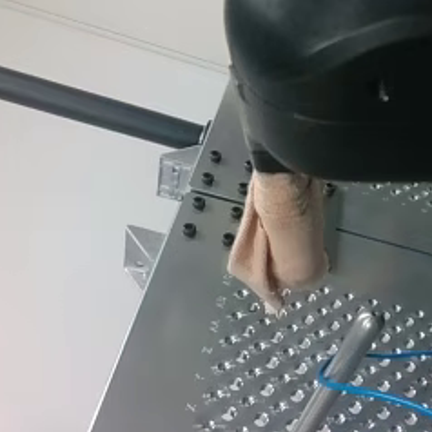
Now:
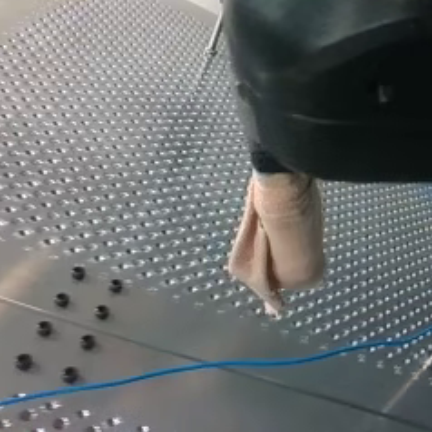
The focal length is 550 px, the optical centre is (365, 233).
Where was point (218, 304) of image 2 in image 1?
out of view
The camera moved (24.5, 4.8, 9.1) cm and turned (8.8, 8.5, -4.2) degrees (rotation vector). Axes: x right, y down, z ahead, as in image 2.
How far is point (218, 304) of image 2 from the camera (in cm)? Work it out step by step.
Same point in image 1: out of view, so can't triangulate
Depth by eye ≈ 49.5 cm
